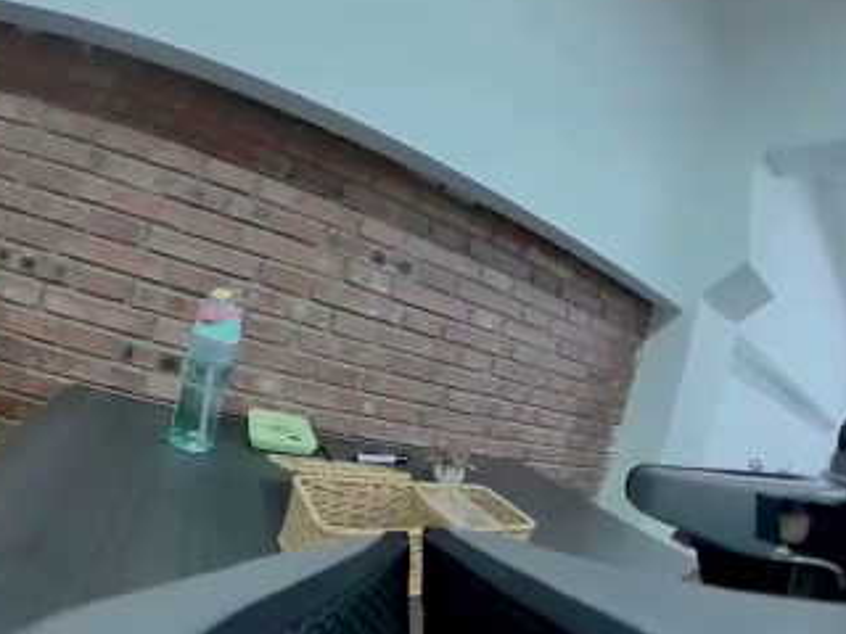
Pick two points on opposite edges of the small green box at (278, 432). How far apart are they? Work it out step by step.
Real size ≈ 13.1 cm
Opposite edges: (250, 429), (316, 436)
Size in the image = √((316 - 250)² + (436 - 429)²) = 66 px
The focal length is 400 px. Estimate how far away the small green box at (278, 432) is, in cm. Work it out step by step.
Distance from the camera = focal length × real size / size in the image = 400 × 13.1 / 66 = 79.4 cm
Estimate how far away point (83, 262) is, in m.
0.654
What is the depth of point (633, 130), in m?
1.132
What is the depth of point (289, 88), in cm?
67.4
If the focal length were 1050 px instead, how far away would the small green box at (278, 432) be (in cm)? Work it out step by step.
Distance from the camera = focal length × real size / size in the image = 1050 × 13.1 / 66 = 208.4 cm
